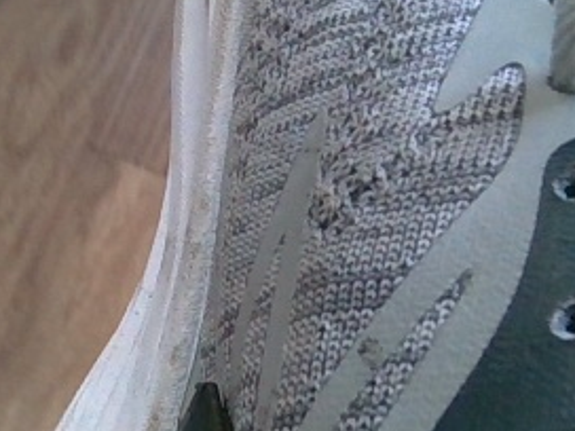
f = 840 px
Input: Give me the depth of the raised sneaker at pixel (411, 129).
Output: Approx. 8.7 centimetres.
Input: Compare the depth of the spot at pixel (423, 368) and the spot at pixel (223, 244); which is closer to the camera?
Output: The spot at pixel (423, 368).
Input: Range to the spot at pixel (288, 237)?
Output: Approx. 9.1 centimetres.
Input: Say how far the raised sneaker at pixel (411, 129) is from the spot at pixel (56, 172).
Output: Approx. 28.9 centimetres.
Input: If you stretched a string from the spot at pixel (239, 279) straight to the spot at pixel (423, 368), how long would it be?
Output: Approx. 3.1 centimetres.
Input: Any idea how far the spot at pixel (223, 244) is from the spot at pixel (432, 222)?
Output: Approx. 3.6 centimetres.
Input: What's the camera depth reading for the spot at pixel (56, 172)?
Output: Approx. 35.3 centimetres.
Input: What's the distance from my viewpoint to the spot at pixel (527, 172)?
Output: Approx. 7.9 centimetres.
